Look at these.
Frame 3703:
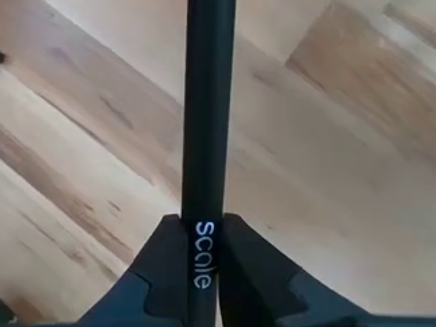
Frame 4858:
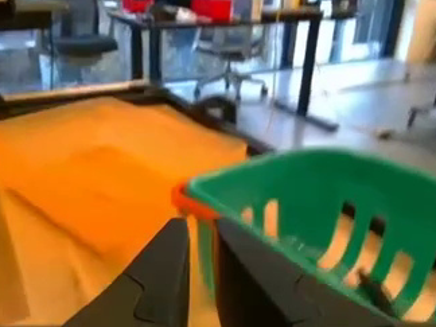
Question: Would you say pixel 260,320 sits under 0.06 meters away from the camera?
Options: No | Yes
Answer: No

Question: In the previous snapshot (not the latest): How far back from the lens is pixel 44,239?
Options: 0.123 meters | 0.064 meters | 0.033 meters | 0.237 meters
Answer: 0.237 meters

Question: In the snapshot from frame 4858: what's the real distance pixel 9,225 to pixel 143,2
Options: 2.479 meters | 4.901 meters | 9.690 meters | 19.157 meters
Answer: 2.479 meters

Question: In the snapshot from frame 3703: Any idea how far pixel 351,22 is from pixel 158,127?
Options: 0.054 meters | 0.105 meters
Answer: 0.105 meters

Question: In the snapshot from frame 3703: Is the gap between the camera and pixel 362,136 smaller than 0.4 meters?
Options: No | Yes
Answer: Yes

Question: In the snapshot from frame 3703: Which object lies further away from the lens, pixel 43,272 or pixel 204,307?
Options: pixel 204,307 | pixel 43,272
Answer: pixel 43,272

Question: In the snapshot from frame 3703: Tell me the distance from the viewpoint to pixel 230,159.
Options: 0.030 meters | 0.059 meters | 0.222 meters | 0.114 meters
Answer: 0.222 meters

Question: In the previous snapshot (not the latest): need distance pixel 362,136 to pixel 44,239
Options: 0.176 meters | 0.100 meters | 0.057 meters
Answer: 0.176 meters

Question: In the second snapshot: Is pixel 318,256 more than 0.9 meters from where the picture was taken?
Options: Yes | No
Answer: No

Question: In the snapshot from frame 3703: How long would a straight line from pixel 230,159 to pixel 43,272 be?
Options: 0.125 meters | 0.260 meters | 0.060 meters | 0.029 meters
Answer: 0.125 meters

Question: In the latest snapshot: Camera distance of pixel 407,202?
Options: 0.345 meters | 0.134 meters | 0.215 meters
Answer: 0.345 meters

